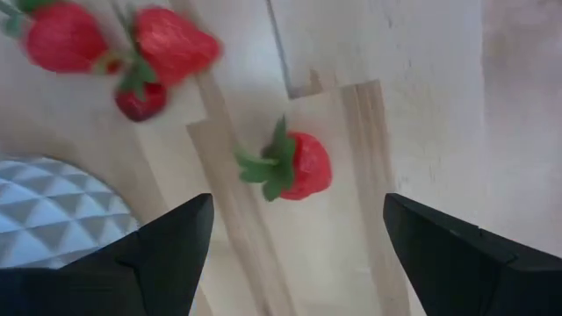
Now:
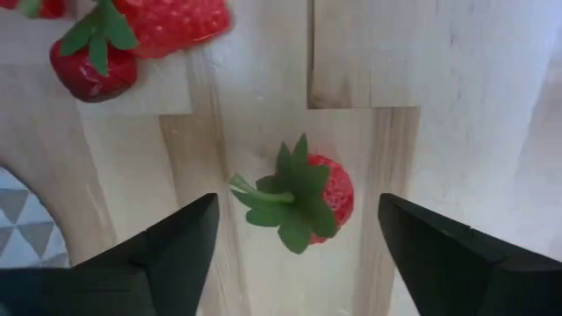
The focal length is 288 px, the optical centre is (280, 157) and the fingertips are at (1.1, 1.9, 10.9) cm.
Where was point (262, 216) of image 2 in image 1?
[254, 174]
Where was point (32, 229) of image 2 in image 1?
[118, 218]
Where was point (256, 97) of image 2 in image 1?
[250, 98]
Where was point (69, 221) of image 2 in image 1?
[140, 212]
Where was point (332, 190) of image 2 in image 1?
[306, 156]
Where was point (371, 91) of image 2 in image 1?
[335, 76]
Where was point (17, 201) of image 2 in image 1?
[106, 199]
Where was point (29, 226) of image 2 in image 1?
[116, 216]
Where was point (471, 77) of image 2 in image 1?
[415, 48]
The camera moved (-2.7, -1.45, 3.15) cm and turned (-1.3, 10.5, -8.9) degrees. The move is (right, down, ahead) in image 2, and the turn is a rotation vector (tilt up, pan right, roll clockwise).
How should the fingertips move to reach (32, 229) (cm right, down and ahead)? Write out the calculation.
Match in image 1: (118, 218)
Lens distortion: small
Corrected for the turn = (118, 218) rotated by (1.3, -10.5, 8.9) degrees = (32, 185)
Parallax in y = 185 - 229 = -44 px
Pixels from centre = 185 - 157 = 28 px
Depth = (focal length * move down - pixels from centre * move ahead) / parallax = (288 * (-1.45) - 28 * 3.15) / (-44) = (-417.6 - 88.2) / (-44) = -505.8 / (-44) = 11.5 cm
Right of the camera: about -10.1 cm
Down from the camera: about 2.9 cm
From the fingertips = (right, down, depth) - fingertips = (-10.1, 2.9, 11.5) - (1.1, 1.9, 10.9) = (-11.2, 1.0, 0.6) cm
Between the fingers? no
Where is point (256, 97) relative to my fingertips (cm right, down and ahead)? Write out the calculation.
Match in image 1: (250, 98)
Lens distortion: small
Corrected for the turn = (250, 98) rotated by (1.3, -10.5, 8.9) degrees = (205, 81)
Parallax in x = 205 - 256 = -51 px
Pixels from centre = 205 - 280 = -75 px
Depth = (focal length * move right - pixels from centre * move ahead) / parallax = (288 * (-2.7) - (-75) * 3.15) / (-51) = (-777.6 - (-236.25)) / (-51) = -541.35 / (-51) = 10.6 cm
Right of the camera = (x - centre x) * depth / focal length = (256 - 280) * 10.6 / 288 = -0.9 cm
Down from the camera = (y - centre y) * depth / focal length = (97 - 157) * 10.6 / 288 = -2.2 cm
From the fingertips = (right, down, depth) - fingertips = (-0.9, -2.2, 10.6) - (1.1, 1.9, 10.9) = (-2.0, -4.1, -0.3) cm
Between the fingers? no
